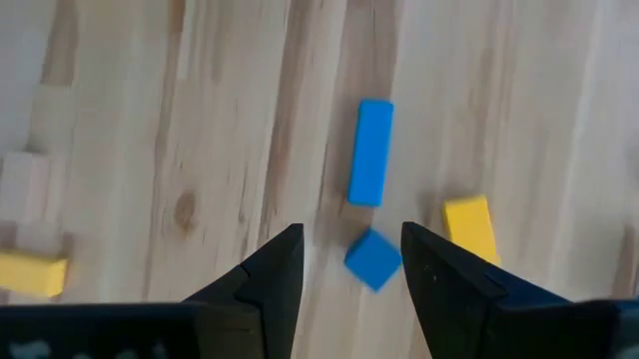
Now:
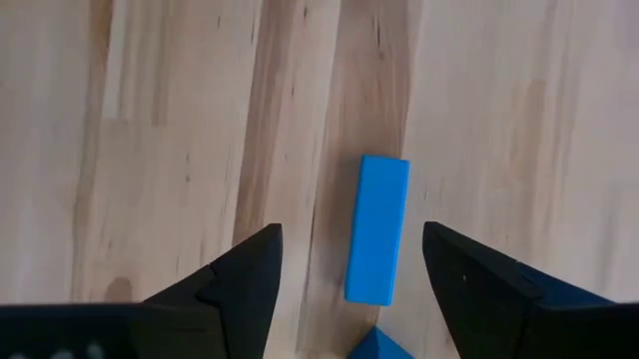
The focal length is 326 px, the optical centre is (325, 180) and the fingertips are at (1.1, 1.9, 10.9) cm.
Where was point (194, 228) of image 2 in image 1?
[240, 155]
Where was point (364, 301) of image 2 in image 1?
[362, 202]
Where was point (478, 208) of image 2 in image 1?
[444, 140]
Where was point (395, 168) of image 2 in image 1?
[384, 111]
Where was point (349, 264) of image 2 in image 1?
[351, 180]
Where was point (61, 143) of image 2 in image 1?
[147, 95]
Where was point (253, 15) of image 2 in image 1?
[284, 7]
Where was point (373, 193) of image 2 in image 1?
[368, 126]
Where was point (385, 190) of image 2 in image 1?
[376, 124]
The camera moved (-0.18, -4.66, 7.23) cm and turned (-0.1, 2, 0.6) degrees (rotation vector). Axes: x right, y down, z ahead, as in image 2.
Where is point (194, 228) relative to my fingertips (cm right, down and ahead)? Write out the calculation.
In image 1: (240, 155)
Lens distortion: small
Corrected for the turn = (240, 155) rotated by (0.1, -2, -0.6) degrees = (227, 155)
Disparity in y = 155 - 228 = -73 px
Pixels from centre = 155 - 180 = -25 px
Depth = (focal length * move down - pixels from centre * move ahead) / disparity = (326 * (-4.66) - (-25) * 7.23) / (-73) = (-1519.16 - (-180.75)) / (-73) = -1338.41 / (-73) = 18.3 cm
Right of the camera = (x - centre x) * depth / focal length = (194 - 325) * 18.3 / 326 = -7.4 cm
Down from the camera = (y - centre y) * depth / focal length = (228 - 180) * 18.3 / 326 = 2.7 cm
From the fingertips = (right, down, depth) - fingertips = (-7.4, 2.7, 18.3) - (1.1, 1.9, 10.9) = (-8.5, 0.8, 7.4) cm
Between the fingers? no
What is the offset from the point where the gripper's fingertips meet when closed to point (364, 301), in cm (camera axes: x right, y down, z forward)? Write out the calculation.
In image 1: (362, 202)
Lens distortion: small
Corrected for the turn = (362, 202) rotated by (0.1, -2, -0.6) degrees = (351, 201)
Disparity in y = 201 - 301 = -100 px
Pixels from centre = 201 - 180 = 21 px
Depth = (focal length * move down - pixels from centre * move ahead) / disparity = (326 * (-4.66) - 21 * 7.23) / (-100) = (-1519.16 - 151.83) / (-100) = -1670.99 / (-100) = 16.7 cm
Right of the camera = (x - centre x) * depth / focal length = (364 - 325) * 16.7 / 326 = 2.0 cm
Down from the camera = (y - centre y) * depth / focal length = (301 - 180) * 16.7 / 326 = 6.2 cm
From the fingertips = (right, down, depth) - fingertips = (2.0, 6.2, 16.7) - (1.1, 1.9, 10.9) = (0.9, 4.3, 5.8) cm
Between the fingers? no
